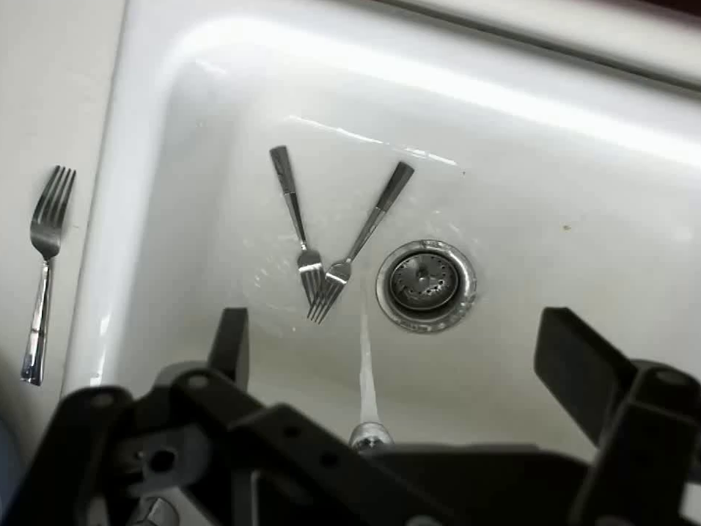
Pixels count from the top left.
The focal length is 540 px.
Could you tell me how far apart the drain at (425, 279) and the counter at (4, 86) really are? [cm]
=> My estimate is 44.2 centimetres.
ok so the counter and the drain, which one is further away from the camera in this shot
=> That would be the drain.
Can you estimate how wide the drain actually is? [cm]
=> roughly 10.8 centimetres
